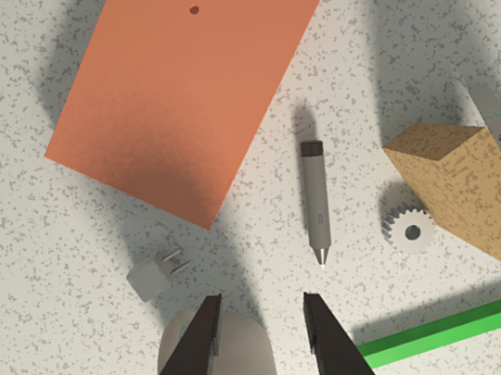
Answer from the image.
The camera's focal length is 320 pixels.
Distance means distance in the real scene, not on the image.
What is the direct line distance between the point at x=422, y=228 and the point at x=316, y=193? Around 8.8 centimeters
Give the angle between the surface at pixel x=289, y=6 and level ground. Around 0 degrees
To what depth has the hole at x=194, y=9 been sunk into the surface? Around 0.4 centimeters
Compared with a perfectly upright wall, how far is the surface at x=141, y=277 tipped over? Around 89 degrees
